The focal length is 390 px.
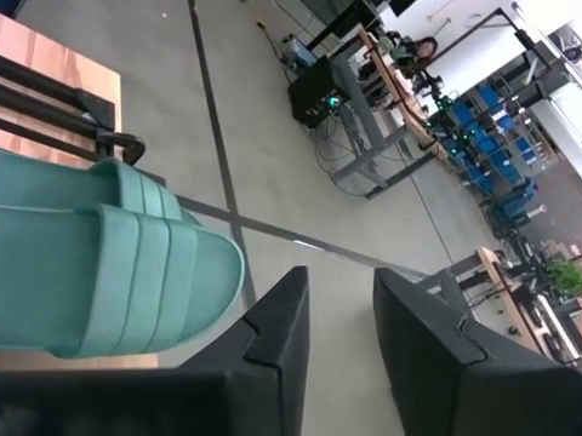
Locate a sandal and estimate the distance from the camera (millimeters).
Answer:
(72, 273), 271 millimeters

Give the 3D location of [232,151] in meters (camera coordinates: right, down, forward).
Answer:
(-0.365, -0.416, 2.515)

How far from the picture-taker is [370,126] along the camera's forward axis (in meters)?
3.18

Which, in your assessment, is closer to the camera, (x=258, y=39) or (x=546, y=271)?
(x=546, y=271)

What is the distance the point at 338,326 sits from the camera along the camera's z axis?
2.36m

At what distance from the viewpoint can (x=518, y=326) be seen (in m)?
2.37

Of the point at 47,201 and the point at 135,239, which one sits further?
the point at 47,201

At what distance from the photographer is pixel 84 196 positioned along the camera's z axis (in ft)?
1.16

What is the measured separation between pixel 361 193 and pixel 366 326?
4.857 feet

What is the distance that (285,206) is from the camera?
2.63 meters

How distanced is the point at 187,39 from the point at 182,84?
0.58 metres

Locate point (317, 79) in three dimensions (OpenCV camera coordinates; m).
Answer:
(0.236, -1.233, 3.493)

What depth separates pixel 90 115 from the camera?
62.9 centimetres

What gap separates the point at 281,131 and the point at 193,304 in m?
2.99

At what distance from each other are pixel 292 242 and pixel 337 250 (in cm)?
48.4

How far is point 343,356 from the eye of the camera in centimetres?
223.8

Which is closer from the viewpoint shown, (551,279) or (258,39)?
(551,279)

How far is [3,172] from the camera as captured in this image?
1.026 feet
